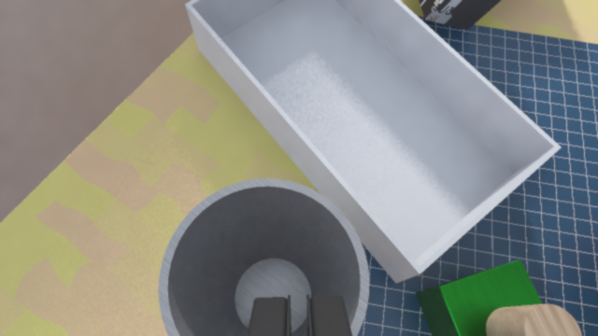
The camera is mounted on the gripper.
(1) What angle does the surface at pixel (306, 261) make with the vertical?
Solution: 10 deg
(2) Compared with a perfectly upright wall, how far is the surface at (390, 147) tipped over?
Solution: 90 deg
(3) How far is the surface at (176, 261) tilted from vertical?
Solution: 1 deg
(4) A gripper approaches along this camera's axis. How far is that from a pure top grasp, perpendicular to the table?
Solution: 21 deg
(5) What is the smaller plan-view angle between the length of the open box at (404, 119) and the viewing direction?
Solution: 43 deg
